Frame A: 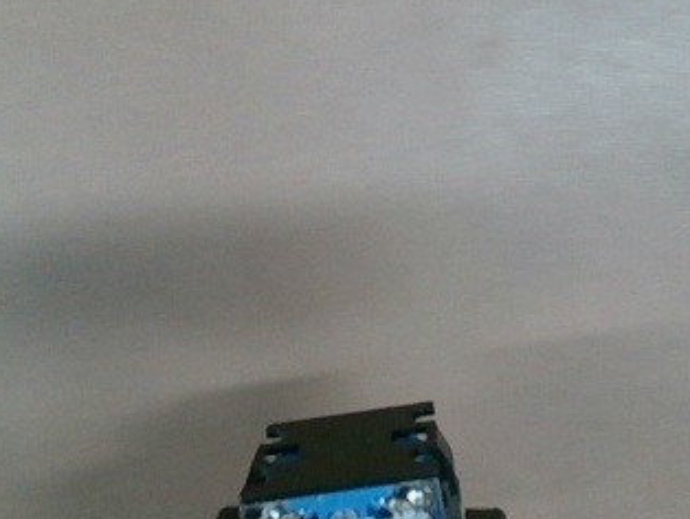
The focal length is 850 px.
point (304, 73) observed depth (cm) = 22.0
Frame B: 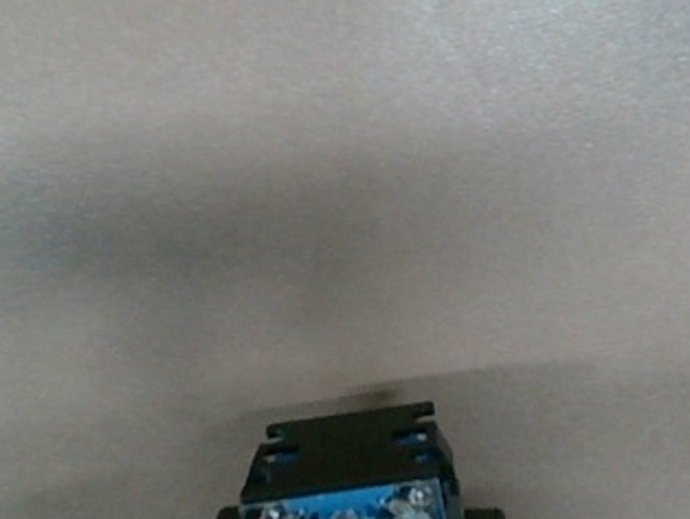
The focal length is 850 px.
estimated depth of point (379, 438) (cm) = 15.3
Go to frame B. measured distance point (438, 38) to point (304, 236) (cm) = 4.8
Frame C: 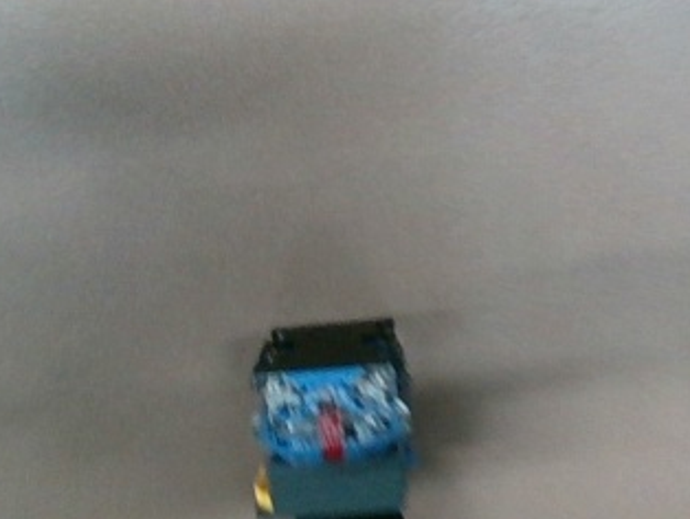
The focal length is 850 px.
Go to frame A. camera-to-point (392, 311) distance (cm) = 22.7
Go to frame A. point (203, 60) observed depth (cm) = 22.2
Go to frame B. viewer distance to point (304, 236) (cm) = 17.5
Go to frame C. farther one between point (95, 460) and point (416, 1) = point (95, 460)
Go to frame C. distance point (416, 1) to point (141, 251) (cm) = 9.1
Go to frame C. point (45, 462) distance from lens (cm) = 23.9
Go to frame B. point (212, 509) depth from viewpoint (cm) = 18.8
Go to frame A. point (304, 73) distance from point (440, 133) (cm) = 3.8
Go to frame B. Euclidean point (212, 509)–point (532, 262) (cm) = 8.7
